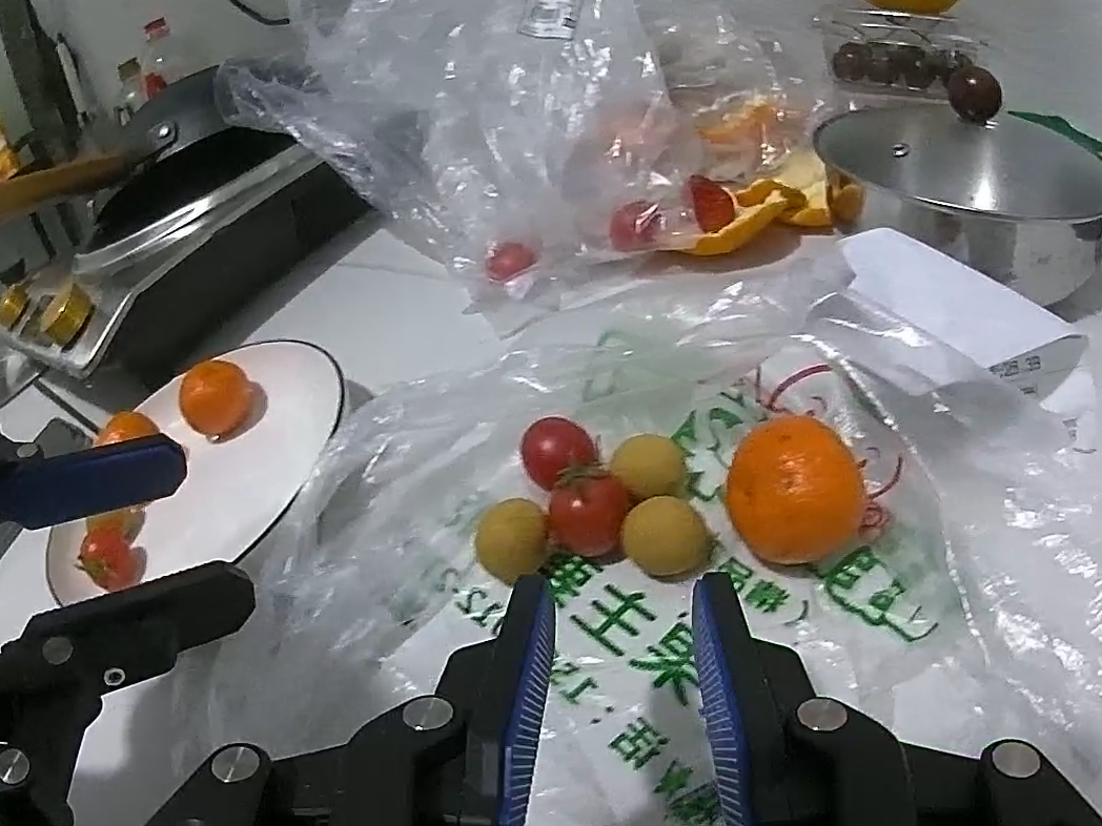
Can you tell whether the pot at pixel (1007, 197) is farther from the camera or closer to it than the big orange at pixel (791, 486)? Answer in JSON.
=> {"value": "farther"}
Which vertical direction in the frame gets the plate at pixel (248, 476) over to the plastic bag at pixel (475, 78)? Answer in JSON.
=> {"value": "up"}
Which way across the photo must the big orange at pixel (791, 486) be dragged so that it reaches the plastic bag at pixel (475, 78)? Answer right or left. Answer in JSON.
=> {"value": "left"}
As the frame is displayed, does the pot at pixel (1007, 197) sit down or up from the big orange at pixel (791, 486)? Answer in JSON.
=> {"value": "up"}
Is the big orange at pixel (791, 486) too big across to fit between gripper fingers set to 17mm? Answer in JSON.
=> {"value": true}
